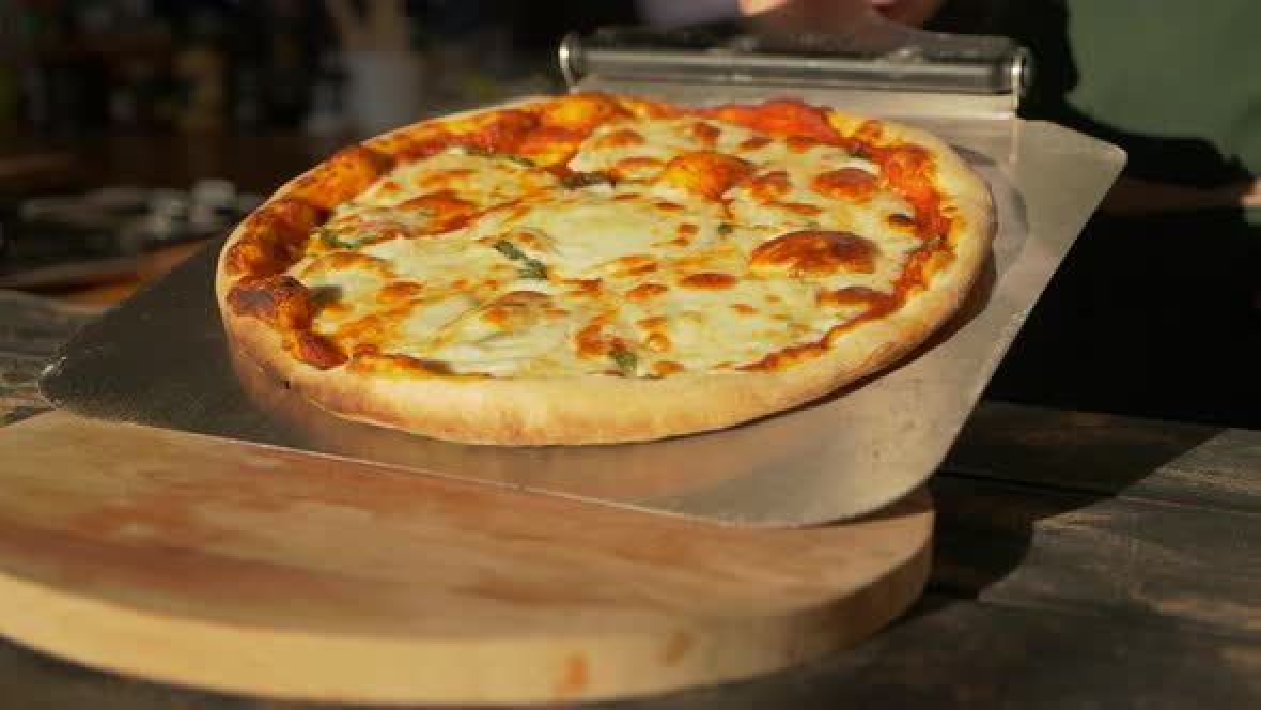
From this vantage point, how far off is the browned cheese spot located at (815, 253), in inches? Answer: It's about 35.0 inches away.
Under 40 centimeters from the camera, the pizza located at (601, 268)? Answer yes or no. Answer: no
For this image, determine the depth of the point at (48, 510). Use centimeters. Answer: The point at (48, 510) sits about 78.6 centimeters away.
